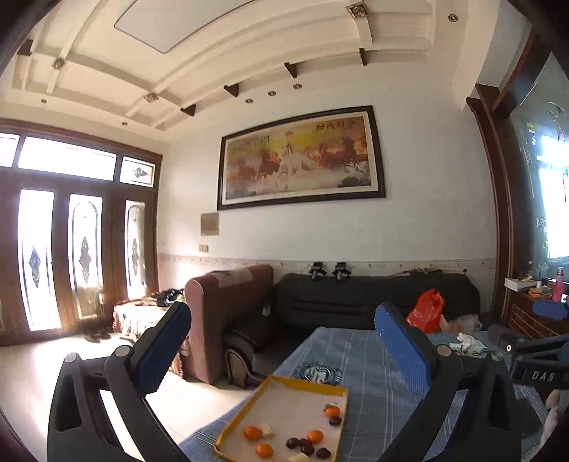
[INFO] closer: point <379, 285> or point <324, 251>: point <379, 285>
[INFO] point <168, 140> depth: 9.7 feet
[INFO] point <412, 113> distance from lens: 5.5 feet
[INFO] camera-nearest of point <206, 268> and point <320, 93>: point <320, 93>
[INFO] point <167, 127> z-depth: 8.6 feet
